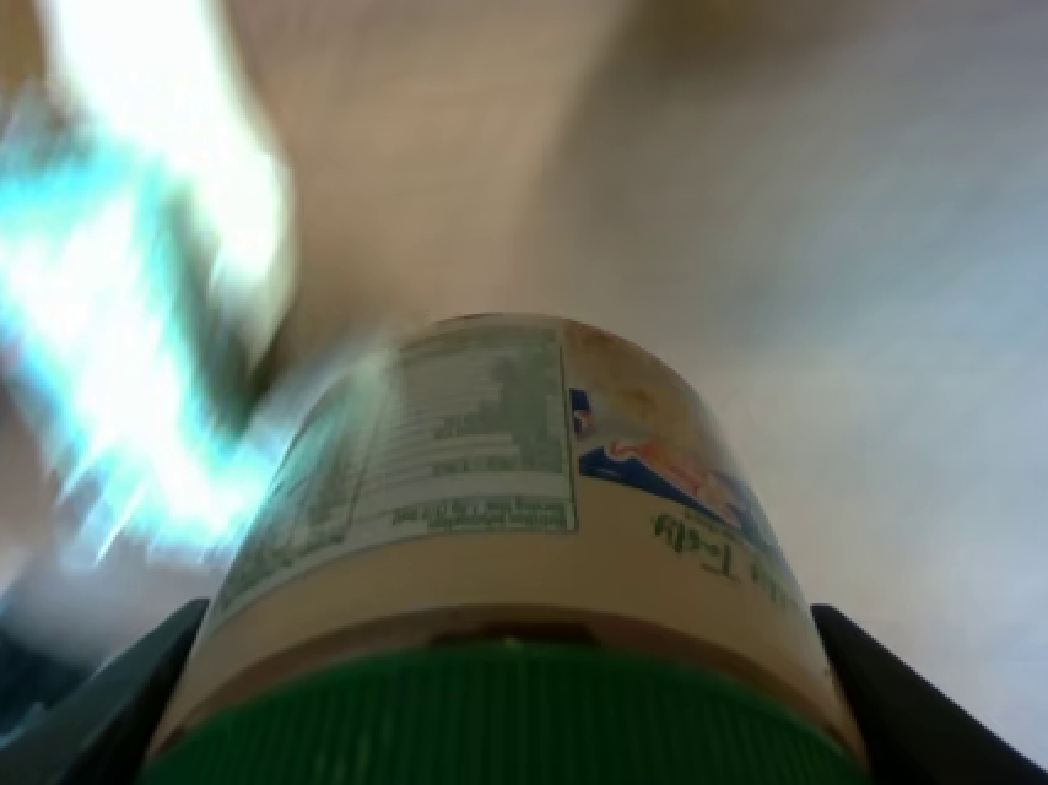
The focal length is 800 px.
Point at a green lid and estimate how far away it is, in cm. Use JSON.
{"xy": [474, 717], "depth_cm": 5.9}
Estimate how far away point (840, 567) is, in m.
0.217
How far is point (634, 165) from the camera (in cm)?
16.3
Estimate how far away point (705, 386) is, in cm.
19.5
